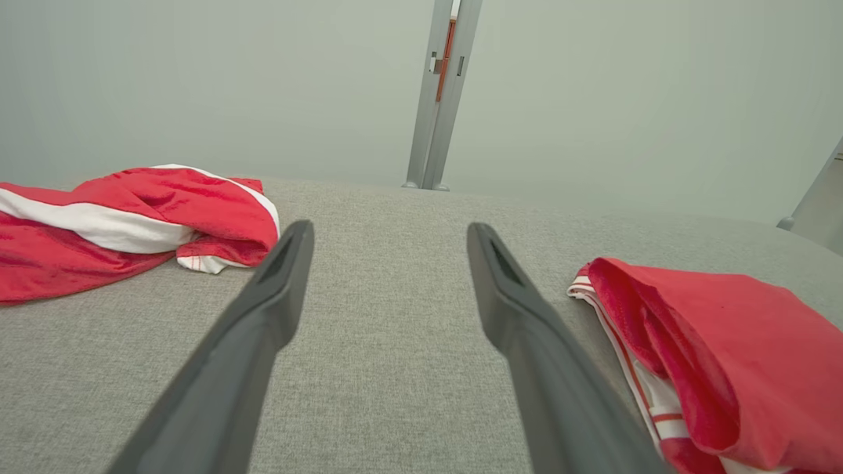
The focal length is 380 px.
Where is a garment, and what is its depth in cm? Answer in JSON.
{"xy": [48, 243], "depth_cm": 26.0}
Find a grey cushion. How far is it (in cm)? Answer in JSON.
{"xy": [17, 388], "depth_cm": 20.0}
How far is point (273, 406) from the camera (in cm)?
20.9
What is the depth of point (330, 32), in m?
0.663
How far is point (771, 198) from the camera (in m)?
0.897
